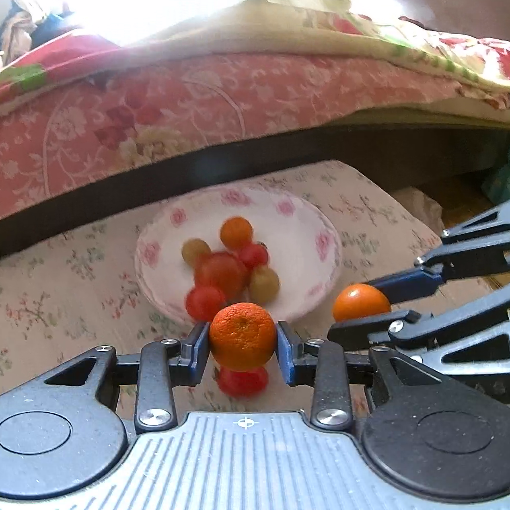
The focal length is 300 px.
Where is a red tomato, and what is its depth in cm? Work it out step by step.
Location: (243, 382)
Opposite edges: (216, 382), (268, 382)
Size in the image = 268 - 216 = 52 px
Real size ~ 3.5 cm
Depth = focal length * real size / size in the image = 300 * 3.5 / 52 = 20.2 cm
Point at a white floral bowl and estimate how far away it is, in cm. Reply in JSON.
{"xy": [307, 245], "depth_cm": 28.7}
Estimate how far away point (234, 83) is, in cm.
32.6
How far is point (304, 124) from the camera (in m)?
0.380
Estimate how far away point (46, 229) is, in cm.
31.1
